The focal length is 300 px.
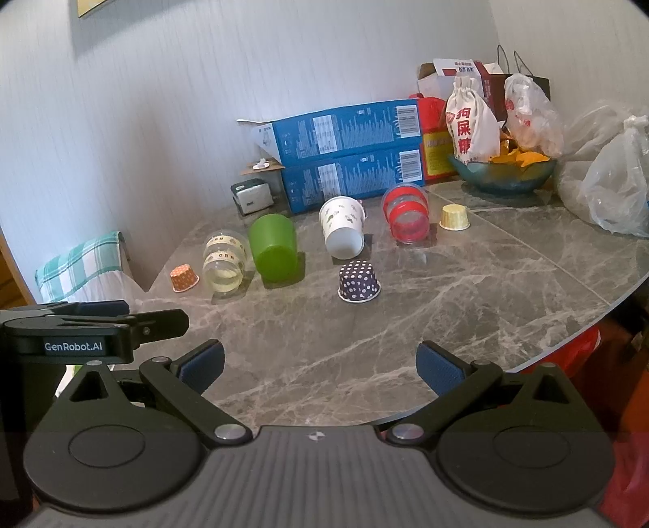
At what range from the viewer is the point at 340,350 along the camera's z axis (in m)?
0.27

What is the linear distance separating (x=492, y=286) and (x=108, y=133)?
985 millimetres

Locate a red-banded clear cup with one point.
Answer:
(405, 217)

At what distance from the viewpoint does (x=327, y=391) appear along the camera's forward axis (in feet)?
0.75

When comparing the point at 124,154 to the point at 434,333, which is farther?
the point at 124,154

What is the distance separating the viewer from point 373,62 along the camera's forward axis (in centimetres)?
70.1

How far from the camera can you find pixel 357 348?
0.860 feet

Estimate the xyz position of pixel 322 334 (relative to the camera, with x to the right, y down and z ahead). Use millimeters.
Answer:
(1, 60, 291)

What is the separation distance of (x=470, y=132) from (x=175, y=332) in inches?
21.68

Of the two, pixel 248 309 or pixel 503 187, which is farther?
pixel 503 187

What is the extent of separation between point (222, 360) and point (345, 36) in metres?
0.88

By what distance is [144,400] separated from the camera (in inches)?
2.97

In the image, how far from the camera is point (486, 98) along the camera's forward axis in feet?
2.18

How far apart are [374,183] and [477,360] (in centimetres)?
47.2

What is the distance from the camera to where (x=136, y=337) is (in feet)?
0.47

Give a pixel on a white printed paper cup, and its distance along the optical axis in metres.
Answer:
[343, 227], 0.380 metres

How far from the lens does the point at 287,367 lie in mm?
260

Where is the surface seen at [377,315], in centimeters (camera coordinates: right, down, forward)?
(5.5, 4.4, 29.5)

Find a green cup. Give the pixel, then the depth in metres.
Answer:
(273, 247), 0.370 metres

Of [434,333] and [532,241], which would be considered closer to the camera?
[434,333]
